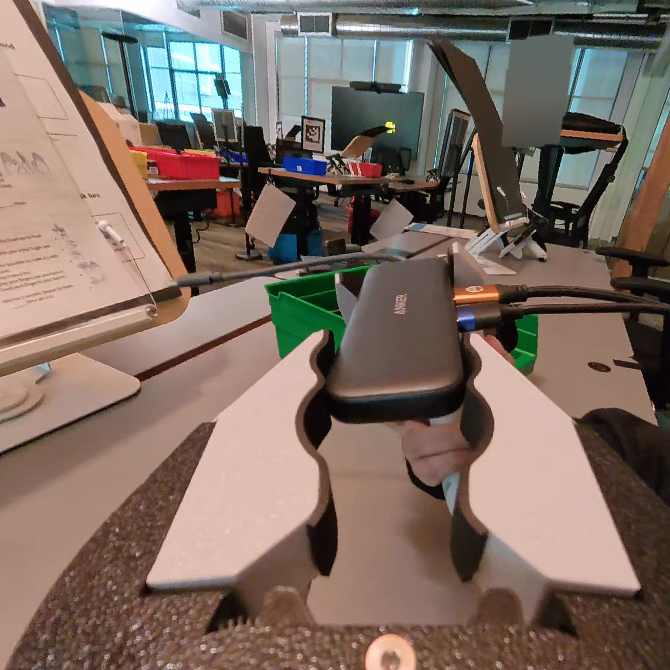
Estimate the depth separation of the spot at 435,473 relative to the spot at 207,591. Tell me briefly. Roughly 16.9 centimeters.
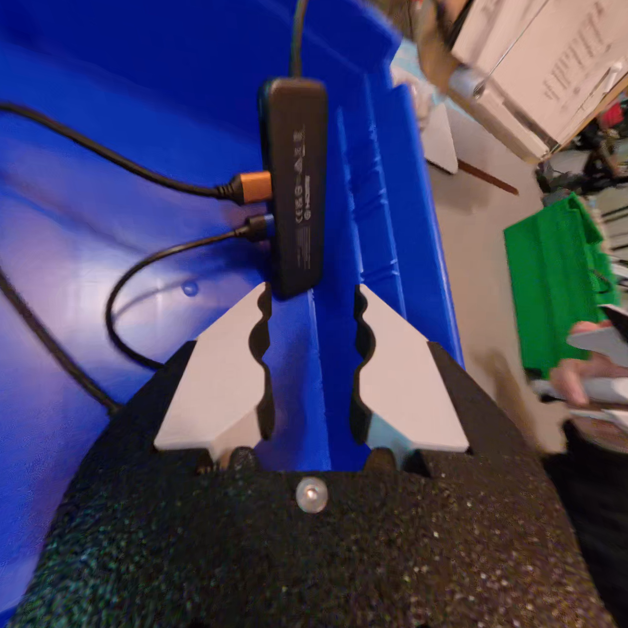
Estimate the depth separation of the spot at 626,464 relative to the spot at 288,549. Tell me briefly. Roughly 28.0 centimeters.
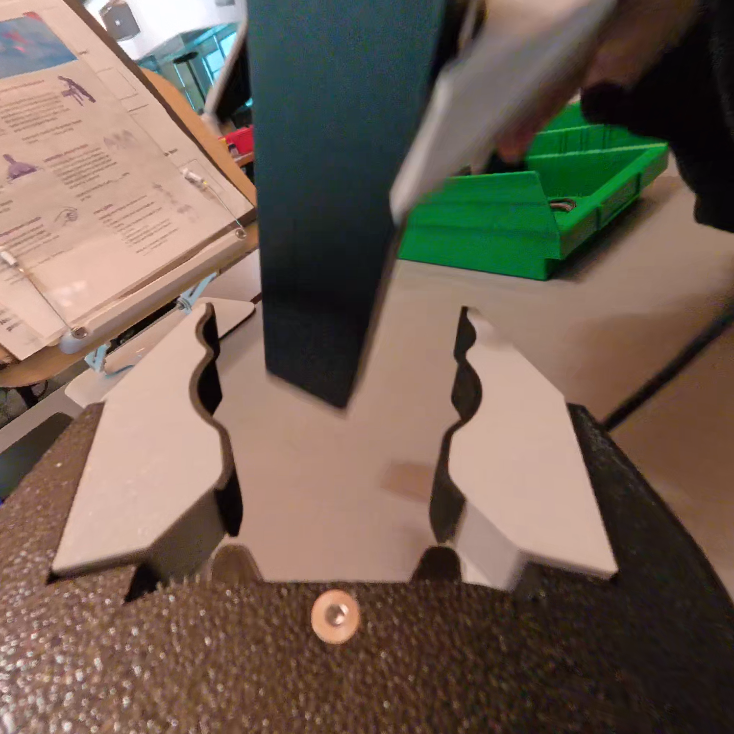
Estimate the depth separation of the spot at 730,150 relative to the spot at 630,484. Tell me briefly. Roughly 11.9 centimeters.
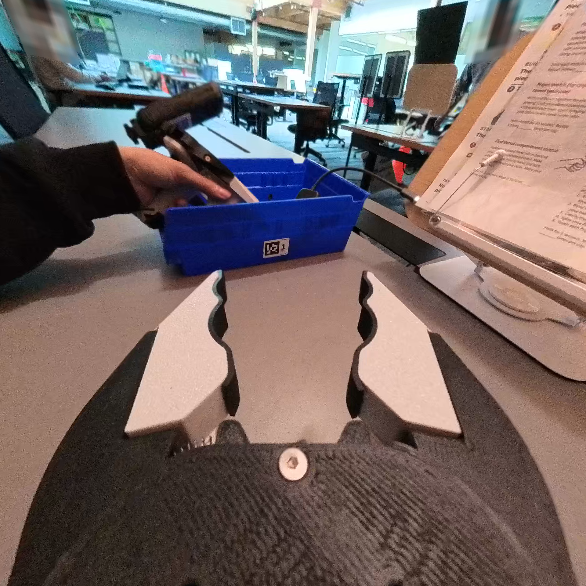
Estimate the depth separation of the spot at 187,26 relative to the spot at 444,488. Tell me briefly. Roughly 486.3 centimeters.
